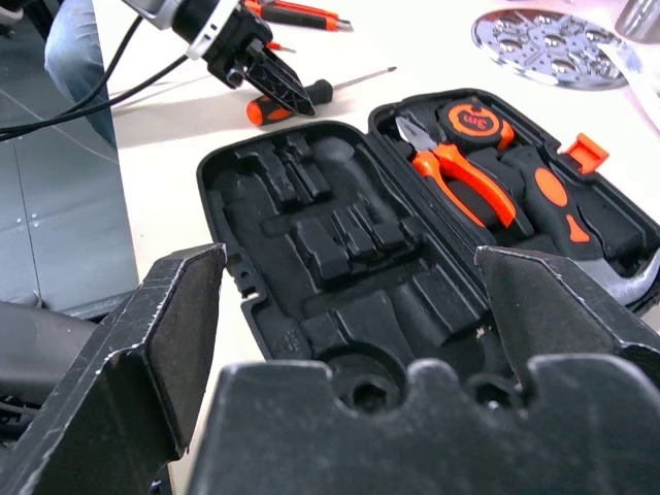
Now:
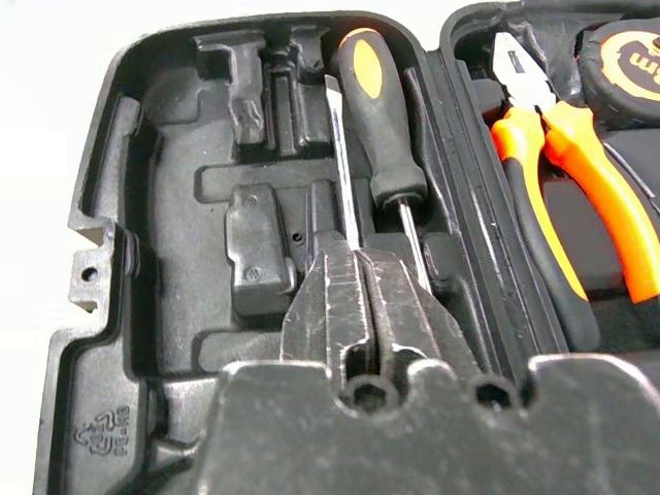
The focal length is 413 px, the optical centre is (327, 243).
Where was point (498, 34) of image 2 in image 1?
[396, 118]
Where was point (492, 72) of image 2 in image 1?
[400, 137]
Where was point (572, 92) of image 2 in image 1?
[443, 139]
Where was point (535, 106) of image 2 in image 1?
[428, 149]
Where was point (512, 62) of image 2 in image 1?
[408, 130]
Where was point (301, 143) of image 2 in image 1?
[314, 194]
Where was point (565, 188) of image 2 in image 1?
[457, 184]
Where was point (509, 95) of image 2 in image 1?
[414, 147]
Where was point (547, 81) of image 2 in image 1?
[429, 136]
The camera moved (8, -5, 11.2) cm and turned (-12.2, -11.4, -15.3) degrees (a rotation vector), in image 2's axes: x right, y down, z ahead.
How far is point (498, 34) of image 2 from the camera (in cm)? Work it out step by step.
In image 1: (396, 118)
Lens distortion: small
Corrected for the turn = (396, 118) rotated by (12.2, 11.4, 15.3) degrees = (544, 41)
Shift in x = 544 - 498 = 46 px
Pixels from centre = 544 - 327 = 217 px
Depth = (focal length × move right - pixels from centre × move ahead) / shift = (413 × 8 - 217 × 11.2) / 46 = (3304 - 2430.4) / 46 = 873.6 / 46 = 19.0 cm
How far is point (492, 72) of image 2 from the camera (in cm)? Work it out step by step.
In image 1: (400, 137)
Lens distortion: small
Corrected for the turn = (400, 137) rotated by (12.2, 11.4, 15.3) degrees = (541, 65)
Shift in x = 541 - 492 = 49 px
Pixels from centre = 541 - 327 = 214 px
Depth = (focal length × move right - pixels from centre × move ahead) / shift = (413 × 8 - 214 × 11.2) / 49 = (3304 - 2396.8) / 49 = 907.2 / 49 = 18.5 cm
